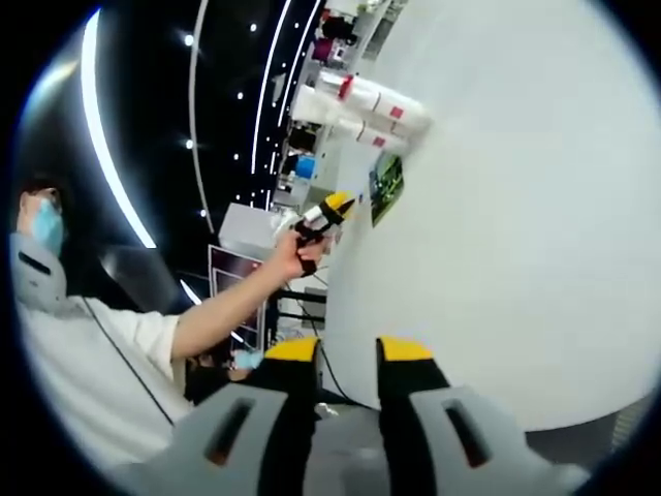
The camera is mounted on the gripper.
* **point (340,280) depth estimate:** 21 inches
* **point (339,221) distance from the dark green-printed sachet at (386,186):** 5 inches
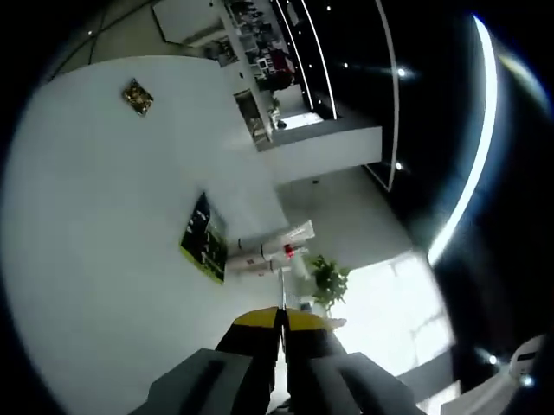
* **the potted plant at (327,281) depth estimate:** 44 inches
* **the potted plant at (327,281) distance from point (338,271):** 5 inches
